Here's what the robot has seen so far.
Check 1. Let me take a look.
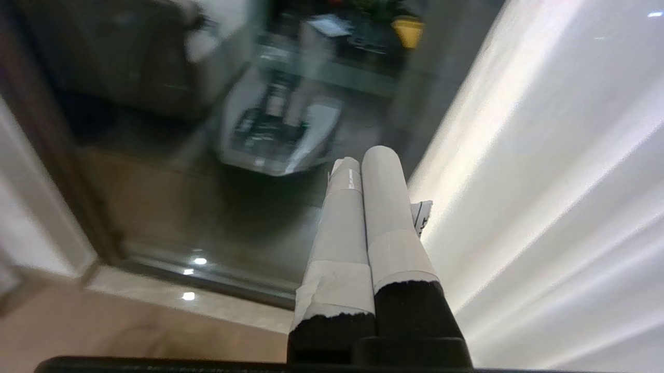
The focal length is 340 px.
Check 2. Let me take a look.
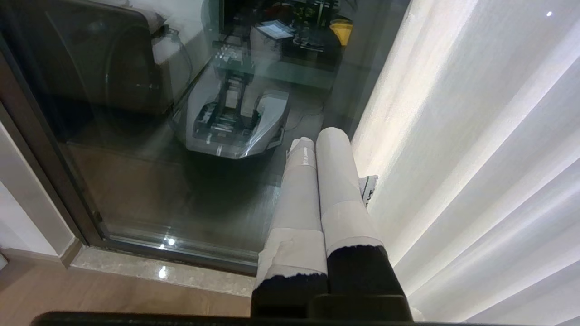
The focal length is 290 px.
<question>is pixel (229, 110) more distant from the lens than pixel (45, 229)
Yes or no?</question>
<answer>No</answer>
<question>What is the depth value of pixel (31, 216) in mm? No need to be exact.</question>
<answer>889 mm</answer>
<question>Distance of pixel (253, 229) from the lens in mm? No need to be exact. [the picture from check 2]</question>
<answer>966 mm</answer>
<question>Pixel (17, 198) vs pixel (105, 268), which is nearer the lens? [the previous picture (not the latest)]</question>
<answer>Pixel (17, 198)</answer>
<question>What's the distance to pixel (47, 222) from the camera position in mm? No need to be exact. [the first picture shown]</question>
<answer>912 mm</answer>
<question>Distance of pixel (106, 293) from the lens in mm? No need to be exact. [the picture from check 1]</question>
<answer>1083 mm</answer>
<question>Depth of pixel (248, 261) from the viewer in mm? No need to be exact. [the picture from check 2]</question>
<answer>1089 mm</answer>
